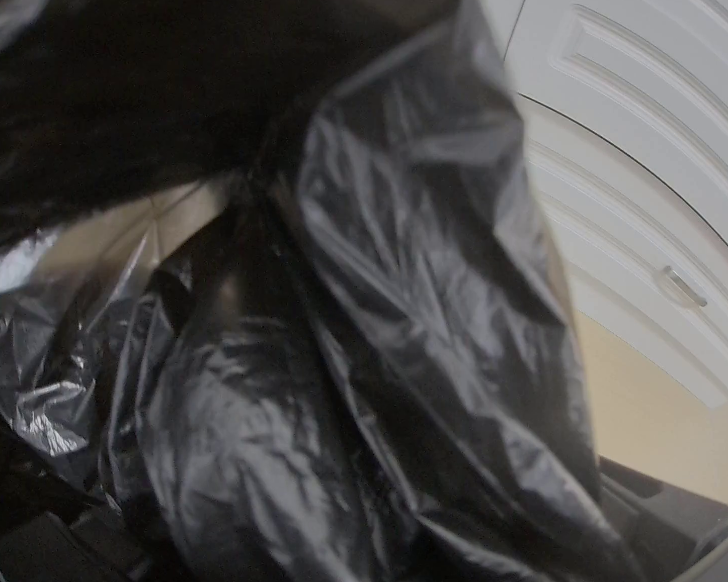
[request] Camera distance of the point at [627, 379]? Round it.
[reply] 30 centimeters
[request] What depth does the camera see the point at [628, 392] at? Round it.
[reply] 28 centimeters
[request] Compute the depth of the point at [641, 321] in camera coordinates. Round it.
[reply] 30 centimeters
